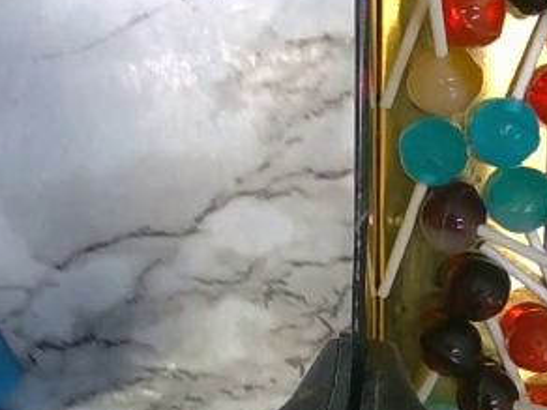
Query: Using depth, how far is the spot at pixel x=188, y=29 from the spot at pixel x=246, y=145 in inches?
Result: 1.1 inches
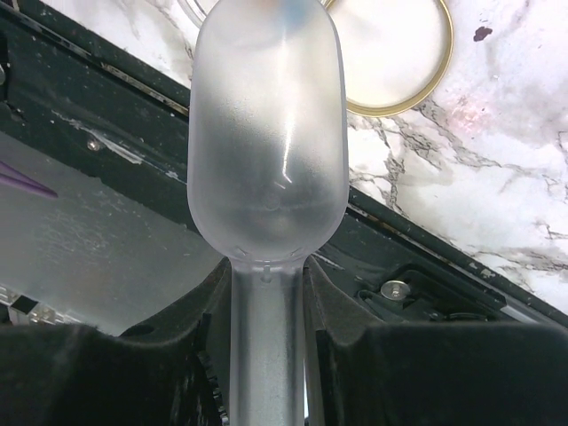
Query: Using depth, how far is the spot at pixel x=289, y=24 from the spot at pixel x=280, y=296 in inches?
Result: 3.8 inches
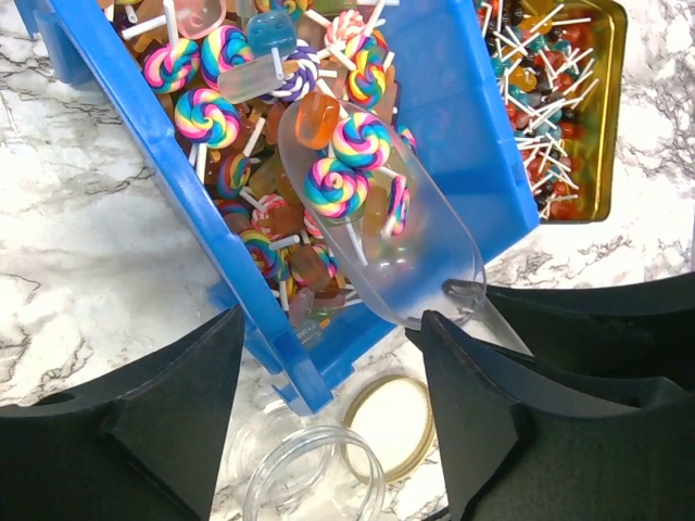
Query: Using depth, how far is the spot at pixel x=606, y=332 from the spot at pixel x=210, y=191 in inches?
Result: 7.2 inches
